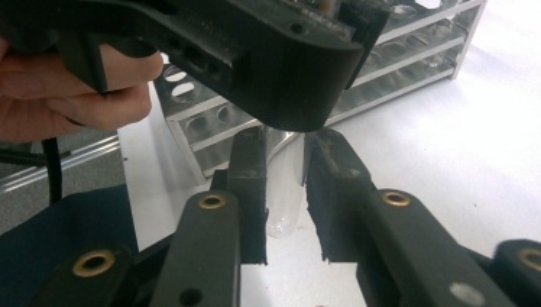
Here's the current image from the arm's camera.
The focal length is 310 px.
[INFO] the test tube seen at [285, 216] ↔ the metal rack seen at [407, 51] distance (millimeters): 198
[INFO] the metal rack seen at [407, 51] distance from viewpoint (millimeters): 245
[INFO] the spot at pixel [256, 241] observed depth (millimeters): 83
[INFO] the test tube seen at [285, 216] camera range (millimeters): 108
